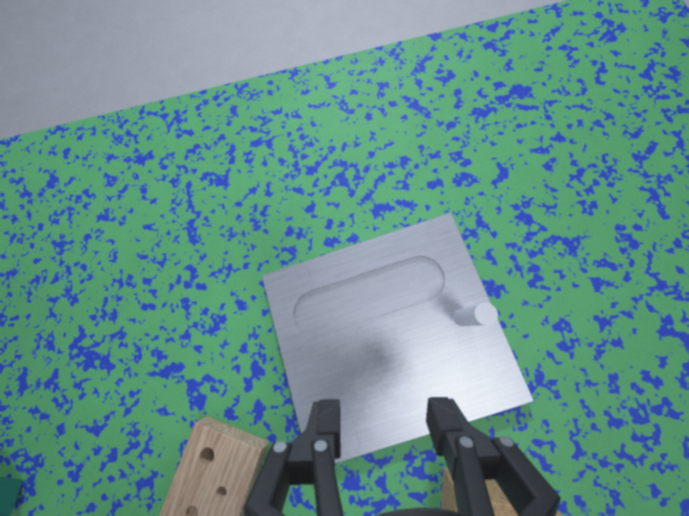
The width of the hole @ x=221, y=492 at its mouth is 8mm.
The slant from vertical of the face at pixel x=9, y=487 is 0 deg.
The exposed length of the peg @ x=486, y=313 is 59mm.
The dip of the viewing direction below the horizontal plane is 75 deg.
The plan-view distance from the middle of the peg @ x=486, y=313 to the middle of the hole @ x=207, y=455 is 234mm.
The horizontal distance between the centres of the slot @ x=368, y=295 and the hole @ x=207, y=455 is 182mm.
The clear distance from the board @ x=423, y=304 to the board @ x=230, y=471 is 31mm.
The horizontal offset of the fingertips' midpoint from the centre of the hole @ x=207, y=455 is 152mm.
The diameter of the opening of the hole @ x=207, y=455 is 12mm.
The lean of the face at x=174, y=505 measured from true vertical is 90 deg.
